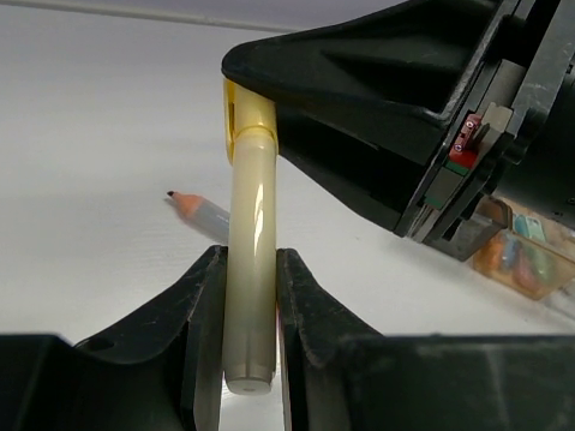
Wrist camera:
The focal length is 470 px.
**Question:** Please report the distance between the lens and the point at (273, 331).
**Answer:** 3.2 inches

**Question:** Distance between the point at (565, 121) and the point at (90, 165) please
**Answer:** 14.1 inches

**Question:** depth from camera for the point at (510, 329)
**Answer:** 17.1 inches

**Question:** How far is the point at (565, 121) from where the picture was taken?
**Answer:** 5.8 inches

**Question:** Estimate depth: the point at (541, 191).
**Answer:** 6.3 inches

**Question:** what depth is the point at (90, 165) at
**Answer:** 15.7 inches

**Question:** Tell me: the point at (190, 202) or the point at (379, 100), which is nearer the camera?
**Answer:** The point at (379, 100)

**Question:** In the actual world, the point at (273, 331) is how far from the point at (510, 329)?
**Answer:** 16.4 inches

